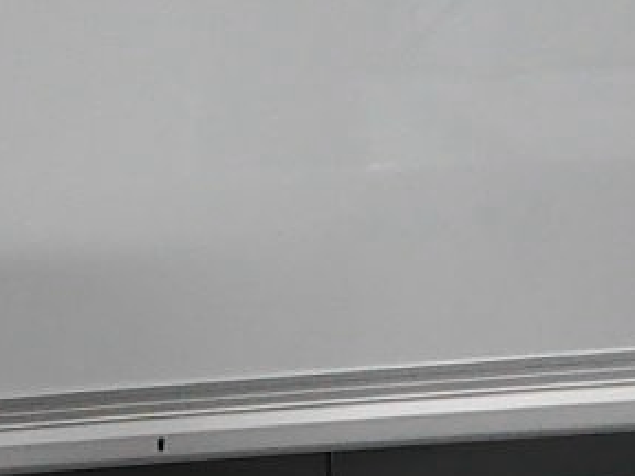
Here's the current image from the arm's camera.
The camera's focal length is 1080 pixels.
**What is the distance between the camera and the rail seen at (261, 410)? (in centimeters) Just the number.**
22.6

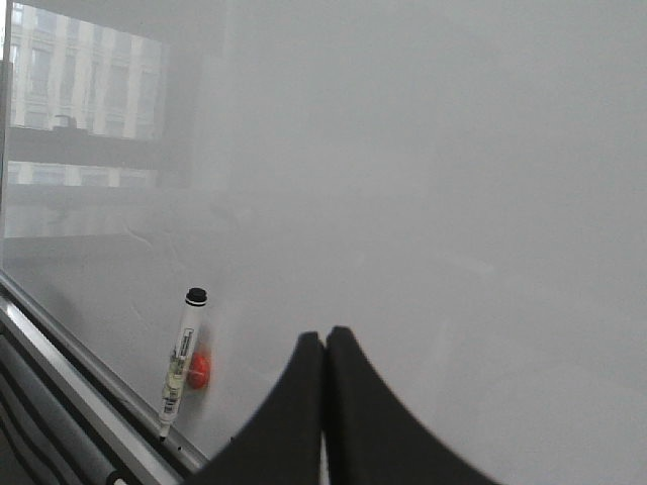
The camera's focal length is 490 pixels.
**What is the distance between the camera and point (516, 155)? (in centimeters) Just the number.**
22.6

